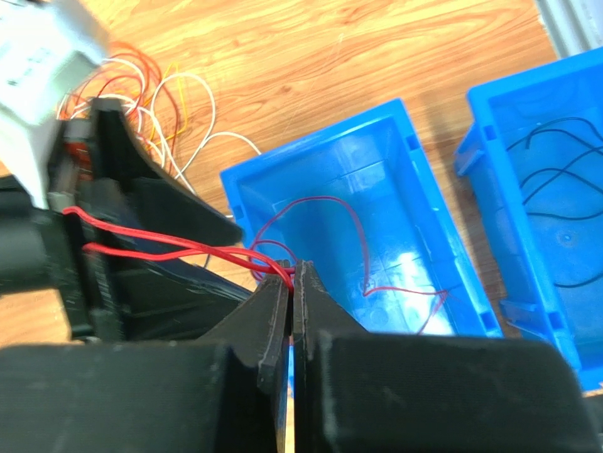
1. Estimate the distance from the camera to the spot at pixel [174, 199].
24.7 cm.
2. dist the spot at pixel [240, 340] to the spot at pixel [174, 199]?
18.5 cm.
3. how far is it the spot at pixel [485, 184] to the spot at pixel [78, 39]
30.8 cm.
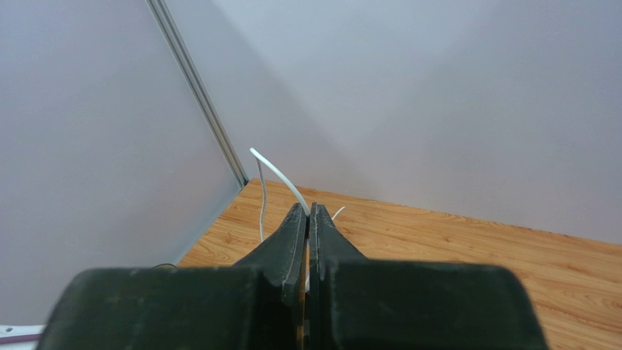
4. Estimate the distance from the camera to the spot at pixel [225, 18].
78.0 cm.
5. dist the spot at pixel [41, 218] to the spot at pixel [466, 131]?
96.1 cm.
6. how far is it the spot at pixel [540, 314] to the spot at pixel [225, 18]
95.0 cm.
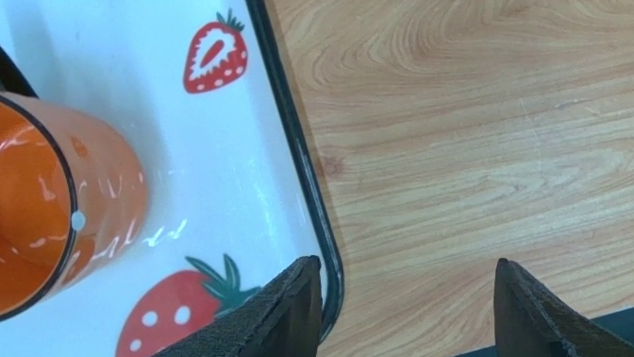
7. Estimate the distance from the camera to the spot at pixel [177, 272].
32.6 cm.
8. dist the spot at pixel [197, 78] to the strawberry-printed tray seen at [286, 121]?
5.1 cm.
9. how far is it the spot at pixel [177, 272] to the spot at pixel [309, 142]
9.5 cm.
